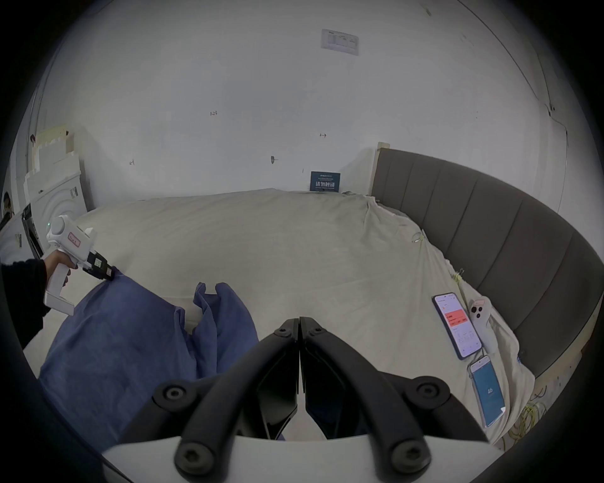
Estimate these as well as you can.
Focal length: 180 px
- point-to-point distance the spot at pixel (x=436, y=302)–the spot at pixel (x=329, y=112) (inches): 39.1
- camera-to-spot at pixel (x=325, y=293) distance (inches): 13.7
- the spot at pixel (x=148, y=261) / the spot at pixel (x=360, y=233) distance (inches): 25.3
- the spot at pixel (x=329, y=112) range from camera (inches): 31.9
- the spot at pixel (x=360, y=233) z distance from camera (inches): 21.9
